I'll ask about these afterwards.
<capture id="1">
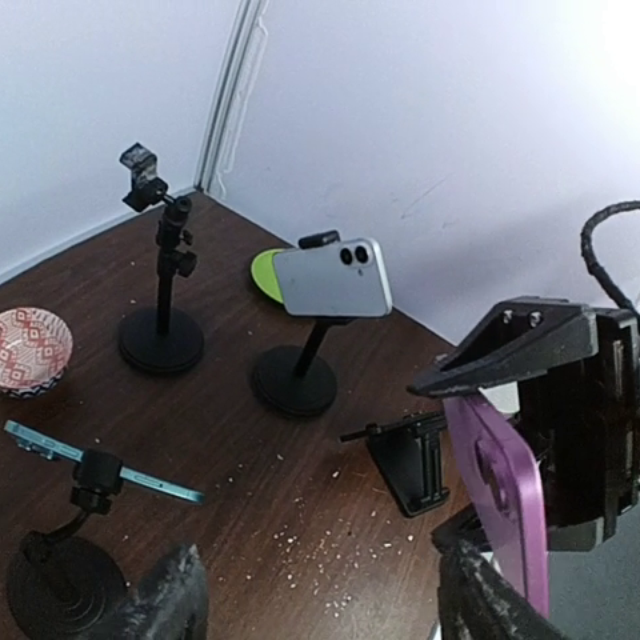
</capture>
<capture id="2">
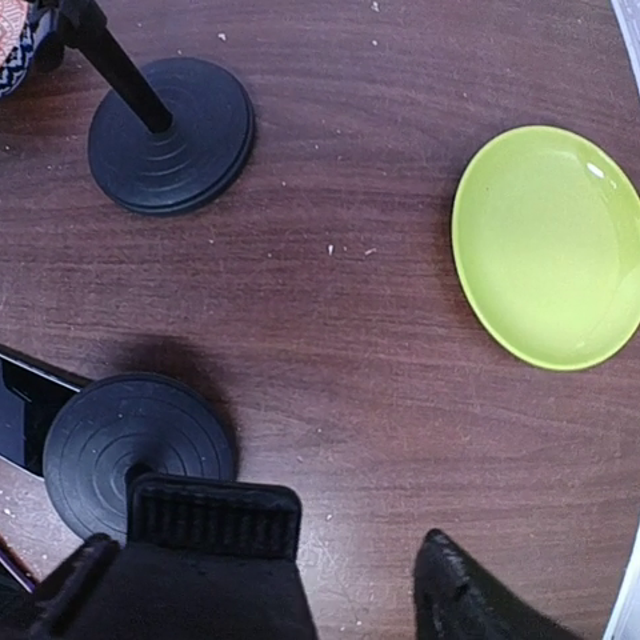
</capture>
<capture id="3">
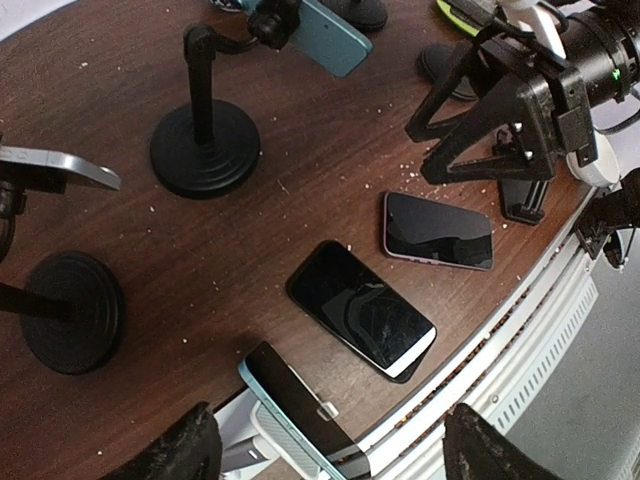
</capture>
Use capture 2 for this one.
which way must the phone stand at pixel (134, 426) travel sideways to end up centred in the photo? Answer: right
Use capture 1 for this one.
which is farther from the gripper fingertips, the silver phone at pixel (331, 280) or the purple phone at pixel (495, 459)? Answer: the silver phone
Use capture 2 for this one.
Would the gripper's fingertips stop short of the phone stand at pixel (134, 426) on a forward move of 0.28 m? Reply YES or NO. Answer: NO
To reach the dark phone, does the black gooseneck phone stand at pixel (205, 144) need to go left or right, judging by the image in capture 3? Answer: right
